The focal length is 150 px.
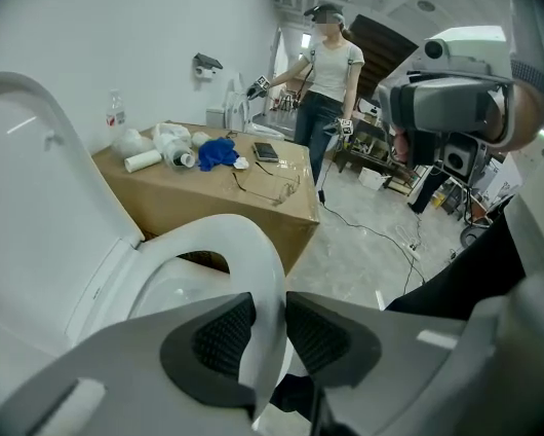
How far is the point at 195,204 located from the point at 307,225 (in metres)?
0.255

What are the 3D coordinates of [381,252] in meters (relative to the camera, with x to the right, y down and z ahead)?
(1.001, 0.315, 1.232)

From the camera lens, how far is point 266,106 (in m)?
3.178

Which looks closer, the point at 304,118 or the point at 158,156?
the point at 158,156

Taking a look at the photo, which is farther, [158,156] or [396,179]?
[396,179]

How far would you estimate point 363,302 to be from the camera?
2.810ft

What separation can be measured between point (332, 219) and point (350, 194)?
0.724 metres

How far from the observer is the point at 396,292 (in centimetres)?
94.9

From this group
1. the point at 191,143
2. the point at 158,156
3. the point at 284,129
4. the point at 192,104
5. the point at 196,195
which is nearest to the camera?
the point at 196,195

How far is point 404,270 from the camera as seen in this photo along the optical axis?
3.688 ft

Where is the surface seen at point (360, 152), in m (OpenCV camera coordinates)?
(1.578, -1.154, 2.409)

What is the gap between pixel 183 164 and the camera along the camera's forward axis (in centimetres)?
36.8

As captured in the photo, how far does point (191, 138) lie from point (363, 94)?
4.077 metres

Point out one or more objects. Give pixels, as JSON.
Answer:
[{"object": "toilet seat", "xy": [248, 251]}]

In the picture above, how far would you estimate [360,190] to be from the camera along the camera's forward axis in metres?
2.076

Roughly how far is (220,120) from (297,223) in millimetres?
894

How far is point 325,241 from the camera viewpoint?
3.928 feet

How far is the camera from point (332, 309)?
0.071m
